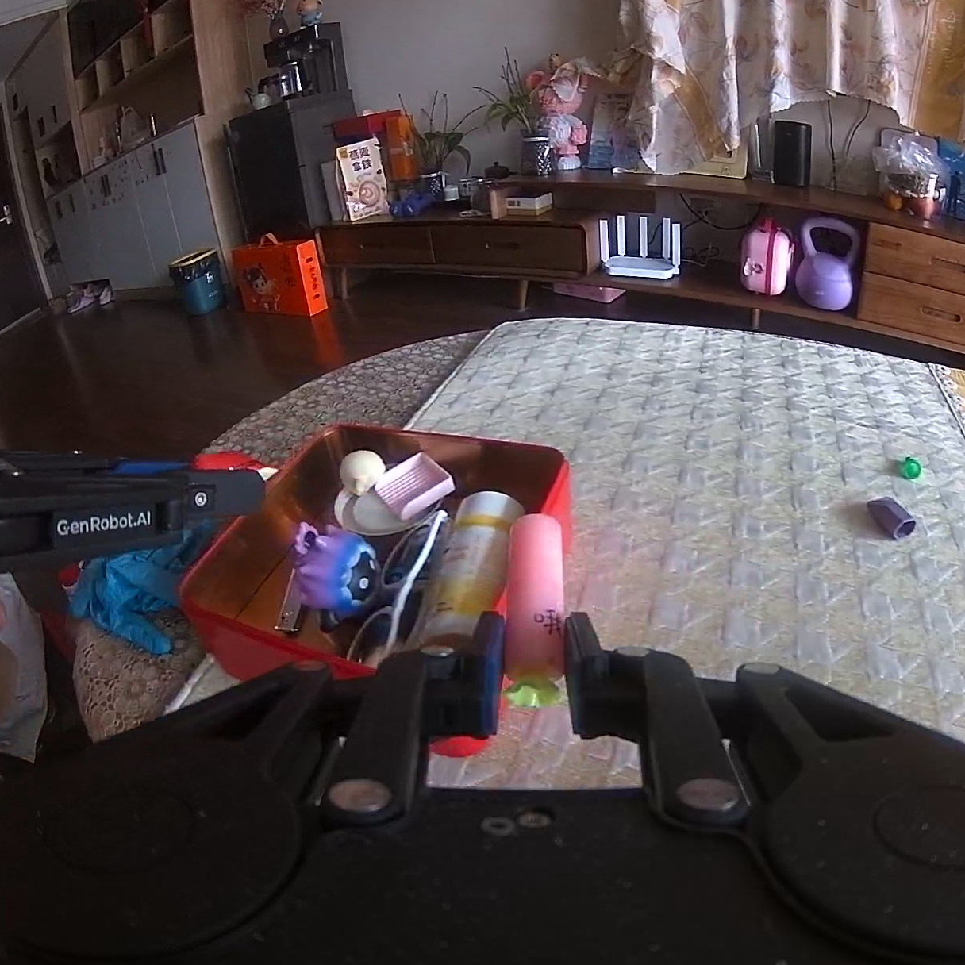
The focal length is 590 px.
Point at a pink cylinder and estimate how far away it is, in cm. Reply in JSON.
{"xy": [537, 582], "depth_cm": 15.0}
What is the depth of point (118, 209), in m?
2.641
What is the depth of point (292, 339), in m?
2.047
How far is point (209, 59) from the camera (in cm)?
190.7
